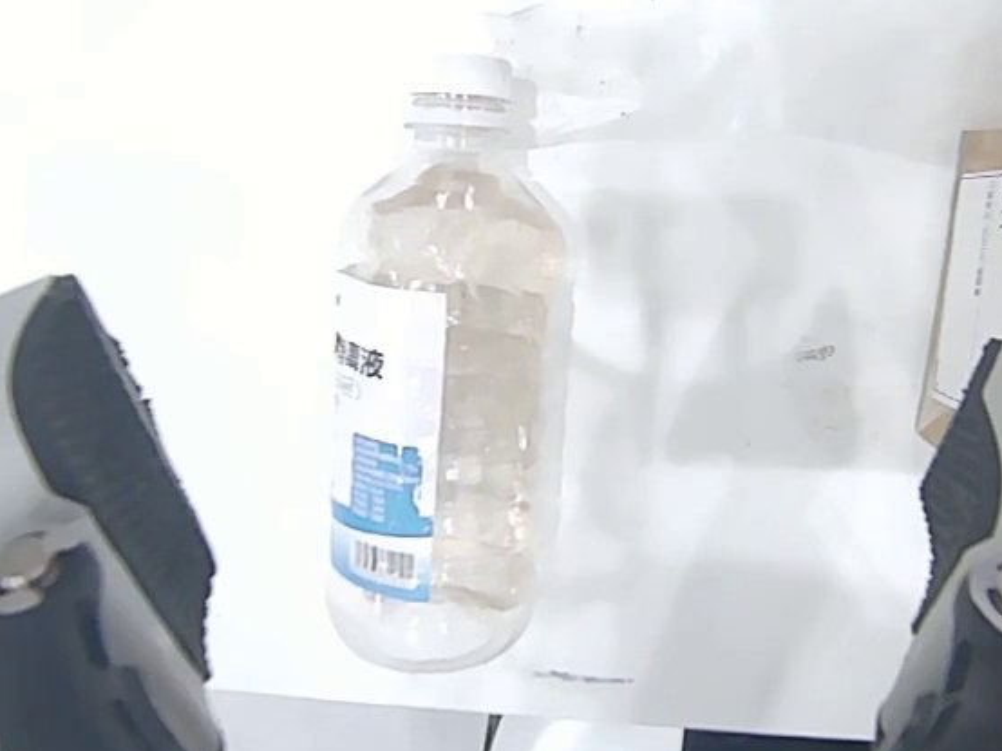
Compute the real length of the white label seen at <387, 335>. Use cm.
It's about 9 centimetres long.
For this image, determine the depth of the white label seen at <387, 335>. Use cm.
Its depth is about 24 centimetres.
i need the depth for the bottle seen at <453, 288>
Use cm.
It's roughly 24 centimetres from the lens.
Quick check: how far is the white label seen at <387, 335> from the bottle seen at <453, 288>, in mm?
Roughly 22 millimetres.
